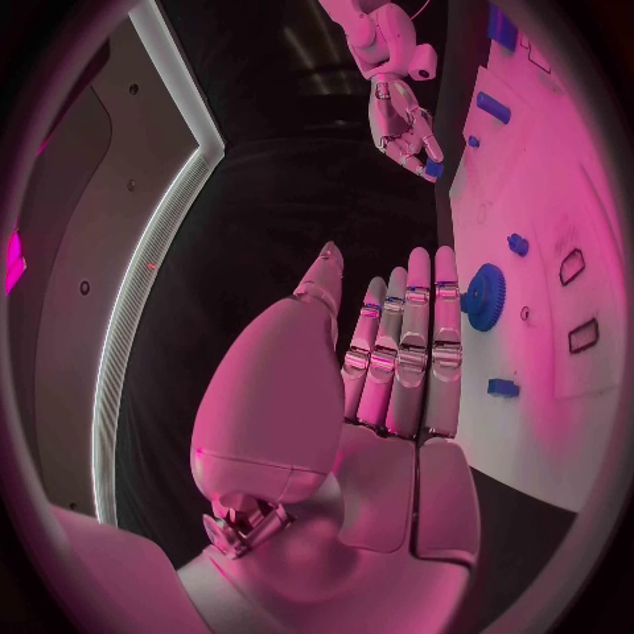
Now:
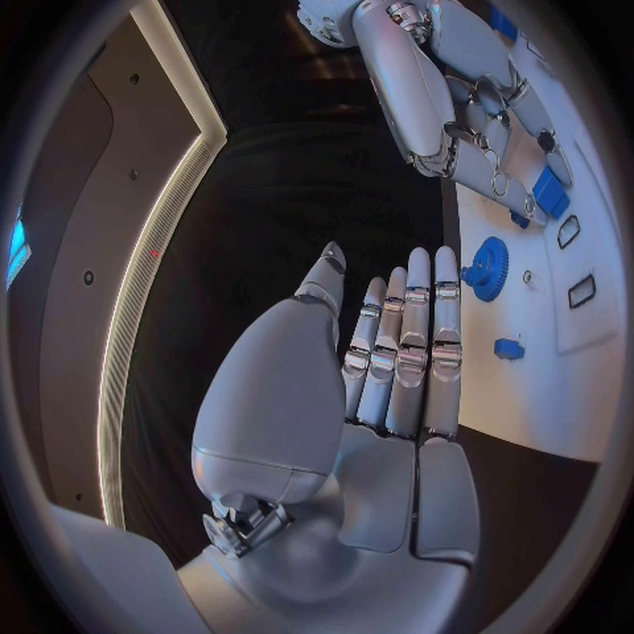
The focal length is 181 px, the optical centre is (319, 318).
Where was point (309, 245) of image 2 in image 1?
[304, 263]
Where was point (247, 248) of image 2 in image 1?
[242, 265]
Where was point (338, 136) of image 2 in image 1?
[334, 152]
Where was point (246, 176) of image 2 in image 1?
[242, 191]
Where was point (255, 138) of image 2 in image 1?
[252, 152]
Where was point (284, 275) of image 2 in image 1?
[279, 293]
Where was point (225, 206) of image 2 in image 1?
[221, 221]
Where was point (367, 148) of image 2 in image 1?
[363, 165]
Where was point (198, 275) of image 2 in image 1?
[194, 290]
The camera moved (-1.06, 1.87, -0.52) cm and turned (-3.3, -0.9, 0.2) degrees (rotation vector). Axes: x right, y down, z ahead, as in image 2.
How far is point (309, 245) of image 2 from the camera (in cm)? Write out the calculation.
In image 1: (304, 263)
Lens distortion: too large to triangulate
Depth by eye ≈ 69.7 cm
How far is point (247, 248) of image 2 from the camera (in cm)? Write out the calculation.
In image 1: (242, 265)
Lens distortion: too large to triangulate
Depth by eye ≈ 78.0 cm
